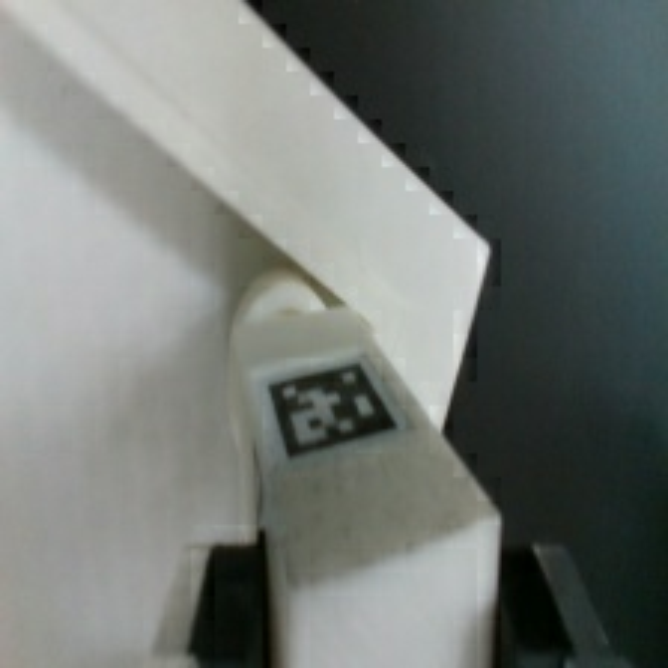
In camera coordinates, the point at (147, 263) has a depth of 14.1cm.
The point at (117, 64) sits 11.1cm from the camera.
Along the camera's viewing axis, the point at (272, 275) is 13.7cm out.
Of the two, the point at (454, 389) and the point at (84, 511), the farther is the point at (454, 389).
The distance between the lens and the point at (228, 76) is 11.6cm.
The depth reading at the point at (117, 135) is 13.6cm.
